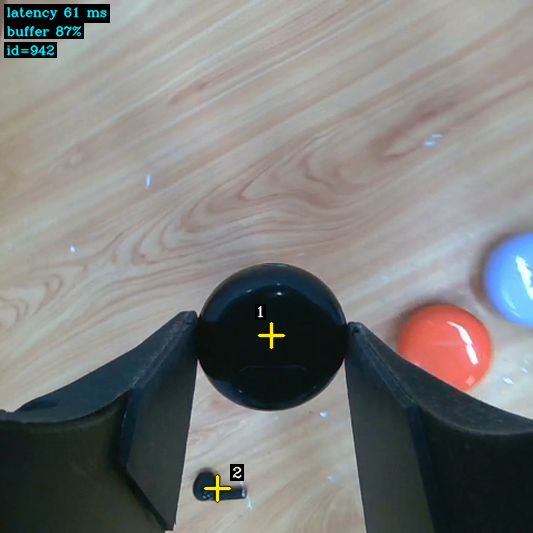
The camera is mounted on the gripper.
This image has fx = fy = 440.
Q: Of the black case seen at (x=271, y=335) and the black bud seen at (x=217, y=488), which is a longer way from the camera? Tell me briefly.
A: The black bud is further.
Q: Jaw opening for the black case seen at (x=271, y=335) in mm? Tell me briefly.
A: Close to 47mm.
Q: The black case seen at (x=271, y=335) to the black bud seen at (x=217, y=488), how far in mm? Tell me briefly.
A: Best guess: 182mm.
